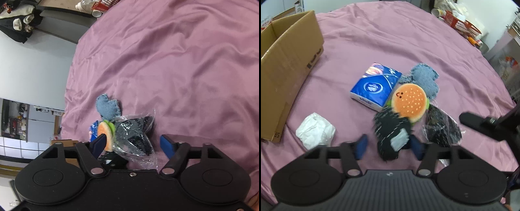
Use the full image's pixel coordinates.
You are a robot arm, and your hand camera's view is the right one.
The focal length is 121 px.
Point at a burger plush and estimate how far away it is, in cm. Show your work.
Position in the image: (409, 100)
Edge pixels: (395, 91), (424, 112)
Apparent size = √((424 − 395)² + (112 − 91)²) = 36 px
True size ≈ 4.7 cm
Depth = focal length × true size ÷ apparent size = 121 × 4.7 ÷ 36 = 15.8 cm
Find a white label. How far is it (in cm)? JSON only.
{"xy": [400, 140], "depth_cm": 12.0}
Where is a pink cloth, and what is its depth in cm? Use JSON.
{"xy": [398, 41], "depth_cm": 23.5}
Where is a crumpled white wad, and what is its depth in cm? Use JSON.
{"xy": [315, 130], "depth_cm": 11.0}
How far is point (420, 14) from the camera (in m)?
0.366
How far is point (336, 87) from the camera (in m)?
0.170
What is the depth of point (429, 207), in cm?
3.5
